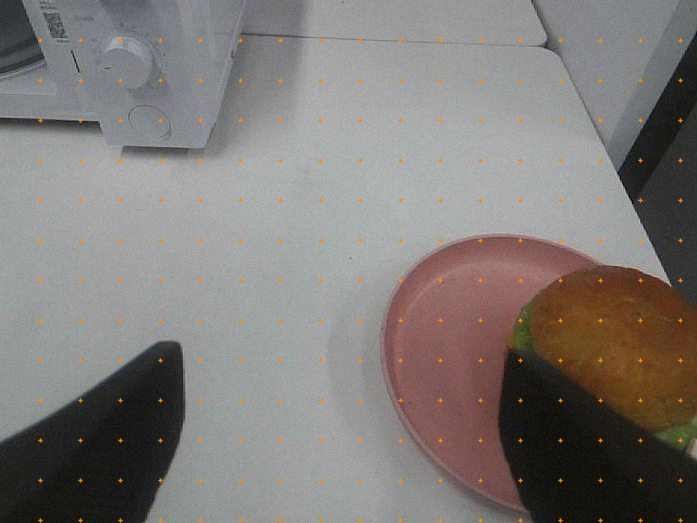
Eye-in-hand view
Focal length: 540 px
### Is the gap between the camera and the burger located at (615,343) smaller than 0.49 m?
yes

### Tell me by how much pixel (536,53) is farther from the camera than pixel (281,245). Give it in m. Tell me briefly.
Depth difference is 0.218 m.

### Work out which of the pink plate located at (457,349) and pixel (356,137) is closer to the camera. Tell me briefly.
The pink plate located at (457,349).

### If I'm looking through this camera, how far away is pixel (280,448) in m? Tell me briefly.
The camera is 0.350 m from pixel (280,448).

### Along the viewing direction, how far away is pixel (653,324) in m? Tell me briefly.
0.297 m or so.

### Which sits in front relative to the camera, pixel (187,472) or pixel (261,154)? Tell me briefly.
That's pixel (187,472).

